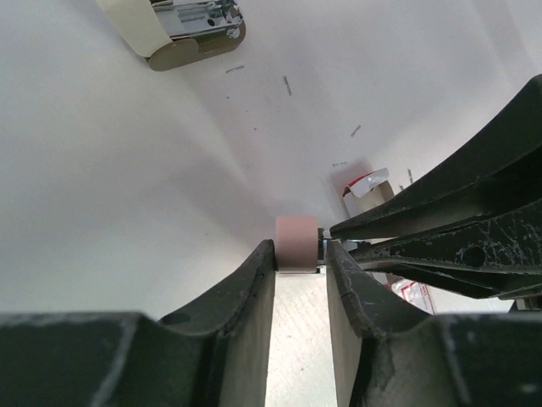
Which is closer to where the photo was taken from, the point at column 179, row 132 or the point at column 56, row 253?
Answer:
The point at column 56, row 253.
Which is closer to where the photo was taken from, the point at column 197, row 209 or the point at column 351, row 324?
Answer:
The point at column 351, row 324.
Which is closer to where the photo was taken from, the point at column 351, row 332 or the point at column 318, row 384?
Answer:
The point at column 351, row 332.
Work out how far the point at column 179, row 132 is from the point at column 318, row 384.
Answer:
15.6 centimetres.
Depth reading at the point at column 402, row 167?
Answer:
26.7 centimetres.
Tell me the distance between the point at column 351, row 332 and the point at column 197, row 209.
Answer:
13.6 centimetres.
